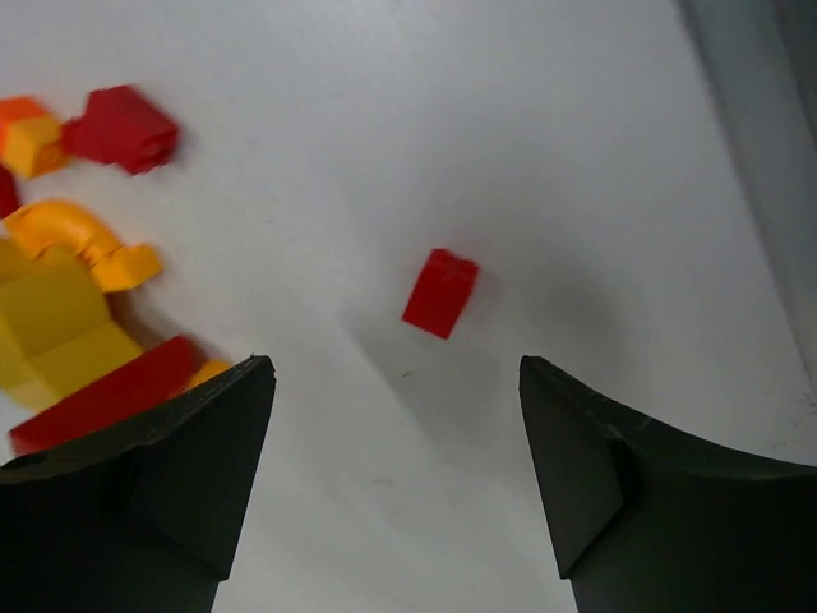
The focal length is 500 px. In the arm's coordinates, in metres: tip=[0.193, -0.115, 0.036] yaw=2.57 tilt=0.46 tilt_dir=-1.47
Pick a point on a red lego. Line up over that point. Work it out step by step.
Red lego: pixel (447, 280)
Where the gripper would land: (416, 324)
Error right in the picture ≈ 0.013 m
Error up in the picture ≈ 0.025 m
Picture right, in the arm's axes = (cos(yaw), sin(yaw)) = (cos(2.57), sin(2.57)) = (-0.841, 0.541)
Picture up, in the arm's axes = (-sin(yaw), cos(yaw)) = (-0.541, -0.841)
Move = error right · picture right + error up · picture up = 0.013 · (-0.841, 0.541) + 0.025 · (-0.541, -0.841) = (-0.024, -0.014) m
New position = tip + move = (0.193, -0.115) + (-0.024, -0.014) = (0.169, -0.129) m
Distance to move = √((-0.024)² + (-0.014)²) = 0.028 m
Lined up to begin with (within 0.02 m)? 0.028 ≥ 0.02, so no
